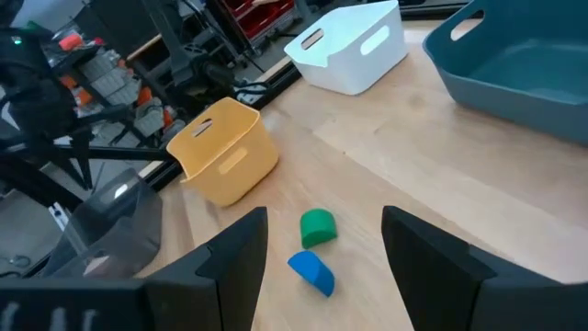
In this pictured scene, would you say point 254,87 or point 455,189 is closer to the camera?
point 455,189

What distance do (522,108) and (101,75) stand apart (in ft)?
8.80

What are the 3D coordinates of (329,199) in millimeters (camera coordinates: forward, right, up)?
(340, 40, -36)

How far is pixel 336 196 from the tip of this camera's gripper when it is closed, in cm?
23.2

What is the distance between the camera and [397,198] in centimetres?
29.2

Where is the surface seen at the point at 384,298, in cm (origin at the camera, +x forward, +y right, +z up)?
(23.2, 7.1, -10.2)

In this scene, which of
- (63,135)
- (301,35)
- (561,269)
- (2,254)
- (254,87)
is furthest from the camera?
(2,254)

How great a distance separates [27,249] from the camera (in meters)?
3.08

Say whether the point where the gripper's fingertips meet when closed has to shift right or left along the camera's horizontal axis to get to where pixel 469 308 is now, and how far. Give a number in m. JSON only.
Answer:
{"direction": "right", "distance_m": 0.025}

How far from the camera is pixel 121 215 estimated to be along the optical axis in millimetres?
583

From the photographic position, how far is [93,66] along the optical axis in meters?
2.21

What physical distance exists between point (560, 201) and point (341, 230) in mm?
175

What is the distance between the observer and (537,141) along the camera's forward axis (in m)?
0.26

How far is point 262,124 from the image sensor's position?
405 mm

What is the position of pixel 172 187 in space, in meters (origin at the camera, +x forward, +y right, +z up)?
(0.591, -0.243, -0.038)

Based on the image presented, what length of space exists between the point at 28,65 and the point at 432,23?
1.932ft

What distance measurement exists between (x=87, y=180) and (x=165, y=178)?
19.3 centimetres

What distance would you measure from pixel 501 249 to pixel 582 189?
0.238ft

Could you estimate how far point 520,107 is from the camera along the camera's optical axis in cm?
25.1

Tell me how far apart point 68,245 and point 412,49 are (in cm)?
63.8

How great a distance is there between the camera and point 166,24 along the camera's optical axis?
52.3 cm

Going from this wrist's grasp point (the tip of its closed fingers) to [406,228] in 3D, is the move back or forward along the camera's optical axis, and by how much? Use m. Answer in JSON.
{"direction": "back", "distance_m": 0.024}

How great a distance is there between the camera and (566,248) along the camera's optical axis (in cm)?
19.4

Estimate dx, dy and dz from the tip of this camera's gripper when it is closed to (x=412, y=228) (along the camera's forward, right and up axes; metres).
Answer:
(-0.025, 0.023, 0.001)

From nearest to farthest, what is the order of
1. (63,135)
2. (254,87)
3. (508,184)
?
(508,184)
(63,135)
(254,87)

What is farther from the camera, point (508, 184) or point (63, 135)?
point (63, 135)
